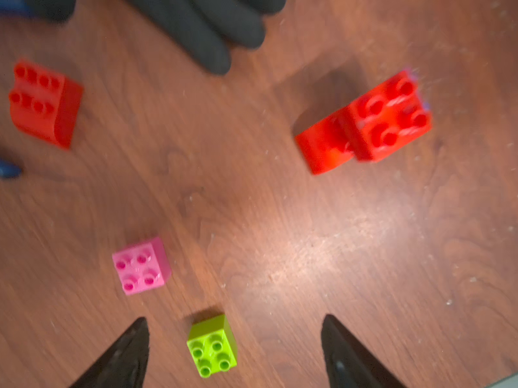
Taking the green brick at (212, 345) as reference, does the small red studded plastic brick at (44, 96) lie to the right or left of it in the picture? Answer: left
From the gripper's fingertips, is the pink brick at (141, 263) farther than 4 cm away in a straight line? Return a boolean. Answer: true
The pink brick at (141, 263) doesn't move. Which direction in the frame, up or down, does the small red studded plastic brick at (44, 96) have to travel to reach it? Answer: down
The direction from the small red studded plastic brick at (44, 96) to the green brick at (212, 345) in the image: down or up? Answer: down
Would the gripper fingertips overshoot the green brick at (212, 345) given a forward move of 2.9 cm? Return a boolean. Answer: false
